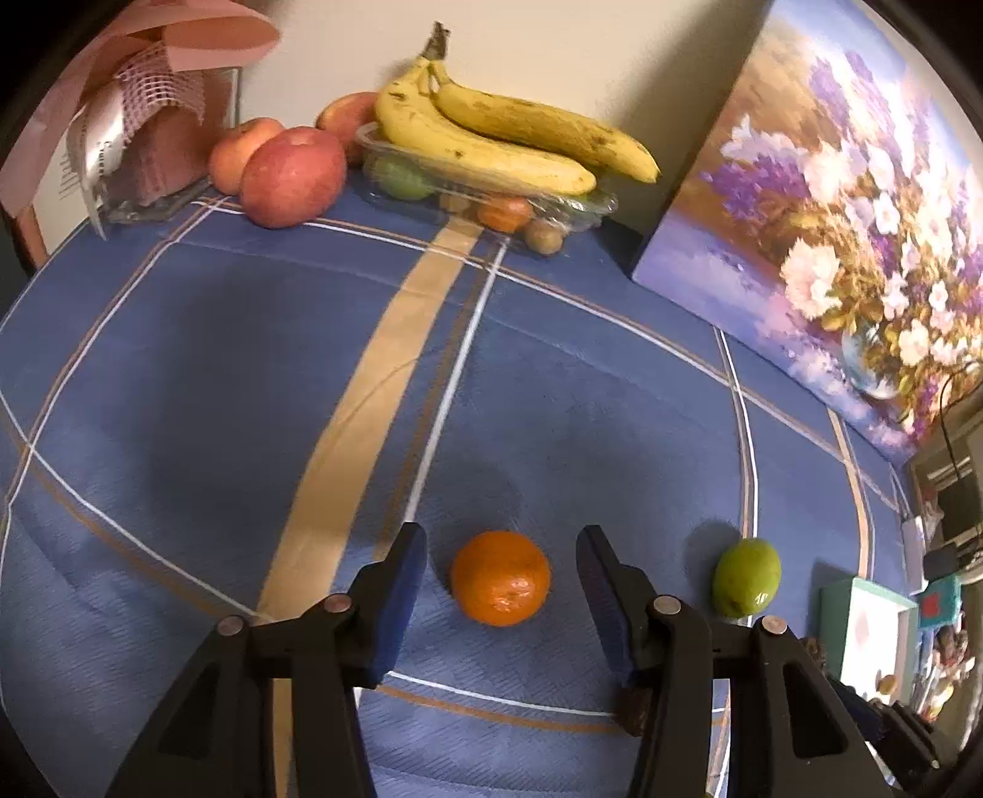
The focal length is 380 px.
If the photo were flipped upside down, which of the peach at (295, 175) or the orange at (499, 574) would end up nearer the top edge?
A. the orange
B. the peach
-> A
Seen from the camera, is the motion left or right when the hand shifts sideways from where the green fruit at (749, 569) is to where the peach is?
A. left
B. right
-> A
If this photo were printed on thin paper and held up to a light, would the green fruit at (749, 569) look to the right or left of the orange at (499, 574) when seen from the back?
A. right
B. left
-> B
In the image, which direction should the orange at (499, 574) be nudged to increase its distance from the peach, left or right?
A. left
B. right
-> B
